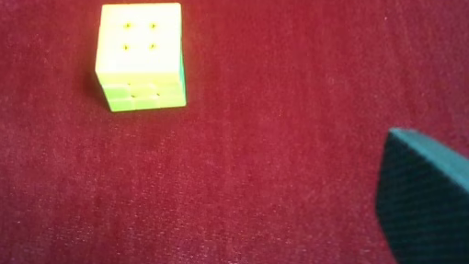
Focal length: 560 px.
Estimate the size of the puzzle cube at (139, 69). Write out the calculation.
True size ≈ 7.4 cm
Edge pixels: (136, 4), (142, 108)
Apparent size = √((142 - 136)² + (108 - 4)²) = 104 px
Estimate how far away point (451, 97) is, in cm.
39.9
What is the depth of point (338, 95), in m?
0.404
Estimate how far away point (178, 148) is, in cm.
38.9
